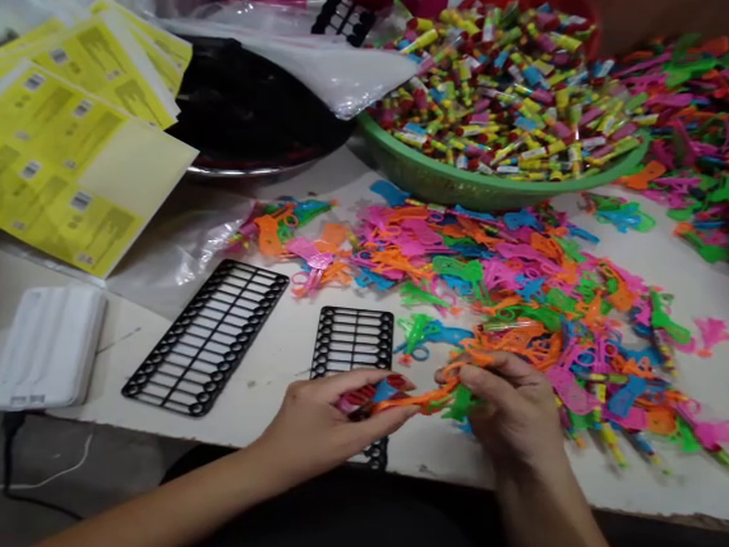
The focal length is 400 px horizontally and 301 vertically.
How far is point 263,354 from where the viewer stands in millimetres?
407

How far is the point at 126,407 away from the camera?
35.8 cm

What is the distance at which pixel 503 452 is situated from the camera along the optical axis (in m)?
0.277

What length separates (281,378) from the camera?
395 millimetres

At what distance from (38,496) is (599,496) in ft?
3.221

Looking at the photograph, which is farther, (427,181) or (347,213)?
(347,213)

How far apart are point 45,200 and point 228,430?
1.179 ft

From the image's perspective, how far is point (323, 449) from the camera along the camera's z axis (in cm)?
23.2

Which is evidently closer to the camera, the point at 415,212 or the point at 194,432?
the point at 194,432

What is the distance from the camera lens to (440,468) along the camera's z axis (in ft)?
1.231

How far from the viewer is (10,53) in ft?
1.439

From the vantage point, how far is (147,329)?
0.401m

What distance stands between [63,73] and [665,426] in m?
0.797

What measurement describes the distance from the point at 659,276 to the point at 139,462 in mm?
1017

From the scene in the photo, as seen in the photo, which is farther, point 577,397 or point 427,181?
point 427,181

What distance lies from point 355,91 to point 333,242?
20.3 cm

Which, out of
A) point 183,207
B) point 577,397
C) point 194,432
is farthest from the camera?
point 183,207

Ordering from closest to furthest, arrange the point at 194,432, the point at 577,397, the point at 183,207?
the point at 194,432 → the point at 577,397 → the point at 183,207

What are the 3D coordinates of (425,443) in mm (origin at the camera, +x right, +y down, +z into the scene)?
(60, 221, 383)

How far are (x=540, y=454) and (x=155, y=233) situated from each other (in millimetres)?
451

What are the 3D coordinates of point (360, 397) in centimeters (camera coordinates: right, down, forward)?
(-0.2, 10.3, 24.7)

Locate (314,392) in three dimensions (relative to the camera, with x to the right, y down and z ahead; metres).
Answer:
(-0.031, 0.097, 0.242)

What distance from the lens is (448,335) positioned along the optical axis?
44.9 centimetres
